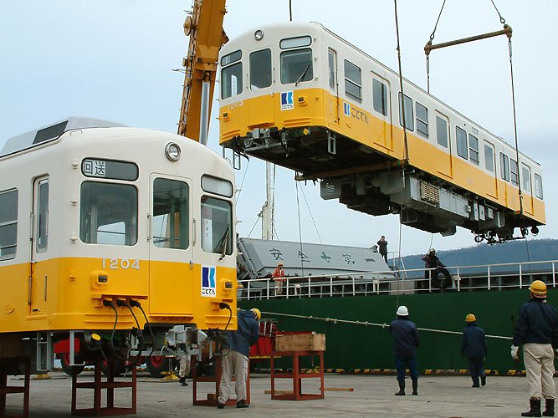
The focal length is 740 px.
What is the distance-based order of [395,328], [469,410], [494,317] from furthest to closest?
[494,317] > [395,328] > [469,410]

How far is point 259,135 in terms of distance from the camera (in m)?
16.2

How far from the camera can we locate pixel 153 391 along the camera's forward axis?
15.5m

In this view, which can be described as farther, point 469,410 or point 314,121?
point 314,121

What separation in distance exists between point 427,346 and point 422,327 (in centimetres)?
57

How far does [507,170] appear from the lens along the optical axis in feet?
80.7

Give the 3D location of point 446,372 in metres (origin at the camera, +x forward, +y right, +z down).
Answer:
(19.64, 4.47, 4.37)

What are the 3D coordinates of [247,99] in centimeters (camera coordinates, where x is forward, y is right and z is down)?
(1646, -71, -244)

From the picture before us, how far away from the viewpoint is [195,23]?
23.6 meters

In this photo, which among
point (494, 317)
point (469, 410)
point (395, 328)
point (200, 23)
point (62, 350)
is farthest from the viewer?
point (200, 23)

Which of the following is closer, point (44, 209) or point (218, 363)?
point (44, 209)

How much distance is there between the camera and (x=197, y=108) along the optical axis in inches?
964

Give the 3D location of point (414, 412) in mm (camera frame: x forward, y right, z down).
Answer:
(10229, 1887, 2836)

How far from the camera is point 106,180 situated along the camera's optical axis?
29.2 ft

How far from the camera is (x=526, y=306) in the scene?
9664mm

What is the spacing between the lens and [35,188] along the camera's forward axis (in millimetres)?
9187

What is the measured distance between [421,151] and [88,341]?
1266 cm

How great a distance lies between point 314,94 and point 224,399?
23.3ft

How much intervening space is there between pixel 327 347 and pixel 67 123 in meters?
13.6

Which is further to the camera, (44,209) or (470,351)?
(470,351)

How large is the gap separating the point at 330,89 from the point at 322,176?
14.2ft

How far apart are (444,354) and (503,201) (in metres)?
6.63

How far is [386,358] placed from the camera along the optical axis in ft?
67.3
